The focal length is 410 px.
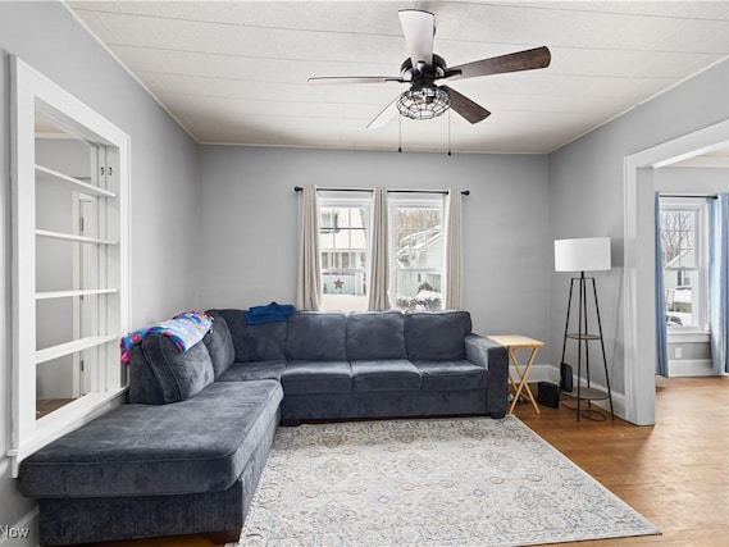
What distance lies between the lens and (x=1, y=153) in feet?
5.83

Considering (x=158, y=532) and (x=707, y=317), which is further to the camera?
(x=707, y=317)

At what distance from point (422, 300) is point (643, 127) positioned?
2731 millimetres

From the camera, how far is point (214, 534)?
208 cm

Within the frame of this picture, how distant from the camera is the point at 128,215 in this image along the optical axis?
113 inches

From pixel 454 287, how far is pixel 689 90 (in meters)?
2.67

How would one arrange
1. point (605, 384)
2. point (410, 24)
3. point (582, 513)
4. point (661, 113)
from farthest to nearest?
point (605, 384)
point (661, 113)
point (582, 513)
point (410, 24)

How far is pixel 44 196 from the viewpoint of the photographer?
3995mm

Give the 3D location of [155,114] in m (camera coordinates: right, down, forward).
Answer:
(-1.72, -1.31, 3.41)

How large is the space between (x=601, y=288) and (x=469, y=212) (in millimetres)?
1645

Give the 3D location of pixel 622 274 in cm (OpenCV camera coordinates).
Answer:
(236, 1, 377)

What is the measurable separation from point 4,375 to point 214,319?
2088mm

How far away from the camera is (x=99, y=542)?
6.54 ft

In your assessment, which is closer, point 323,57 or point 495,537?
point 495,537

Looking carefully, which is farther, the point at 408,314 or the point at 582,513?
the point at 408,314

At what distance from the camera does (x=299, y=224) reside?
15.3ft

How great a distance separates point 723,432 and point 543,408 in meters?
1.38

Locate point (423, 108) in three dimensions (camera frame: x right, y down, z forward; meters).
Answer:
(0.35, -0.99, 2.46)

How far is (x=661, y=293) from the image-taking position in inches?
201

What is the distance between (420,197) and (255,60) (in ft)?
8.47

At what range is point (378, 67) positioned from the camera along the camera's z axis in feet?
9.35

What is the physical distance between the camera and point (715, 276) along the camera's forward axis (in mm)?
5262

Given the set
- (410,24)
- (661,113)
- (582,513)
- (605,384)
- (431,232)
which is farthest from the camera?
(431,232)
